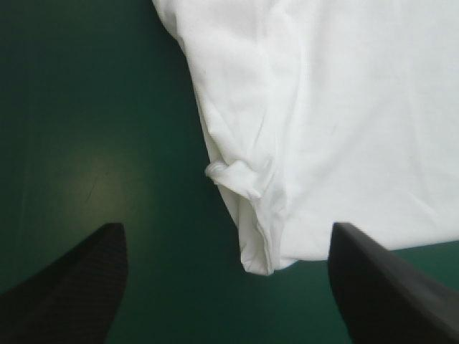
[request] Relative to the gripper's current aim, how far over and up or down is the T-shirt near (323, 122)? Give it in meters.
[reply] 0.07 to the right, 0.00 up
[request] If the hand keeps moving straight where it points, how far until the fingertips are level with the T-shirt near (323, 122)? Give it in meters.
[reply] 0.16
